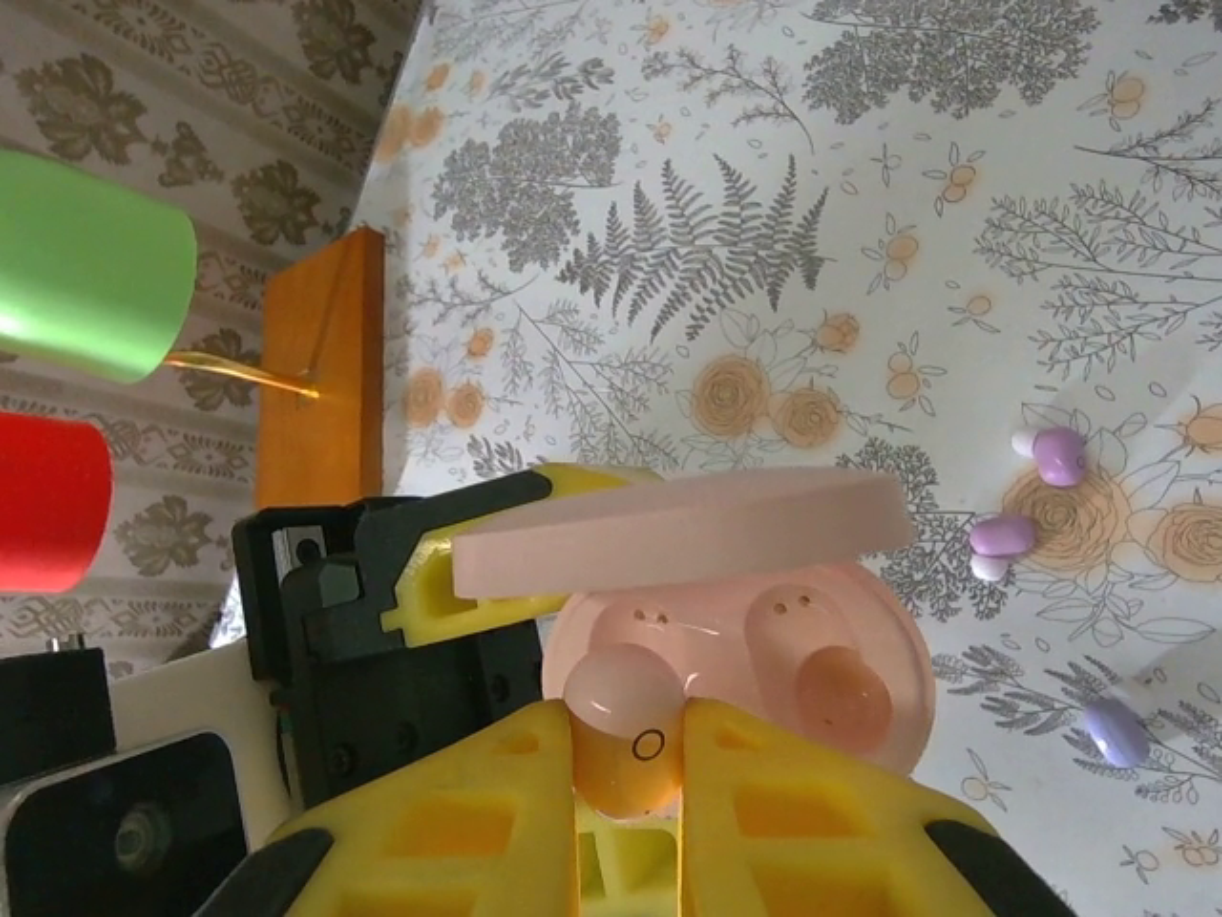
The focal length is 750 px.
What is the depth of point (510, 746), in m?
0.080
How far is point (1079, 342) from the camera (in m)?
0.276
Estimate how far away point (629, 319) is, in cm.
39.7
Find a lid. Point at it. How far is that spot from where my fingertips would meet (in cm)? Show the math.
Where the fingertips would meet: pixel (626, 742), depth ≈ 9.3 cm
Lid: pixel (760, 520), depth ≈ 7.5 cm
Forward = object depth − fingertip depth = 7.5 − 9.3 = -1.8 cm
Right of the fingertips ≈ 1.3 cm
Down from the fingertips ≈ -2.9 cm
Distance = √(forward² + right² + down²) = √((-1.8)² + 1.3² + (-2.9)²) = 3.7 cm
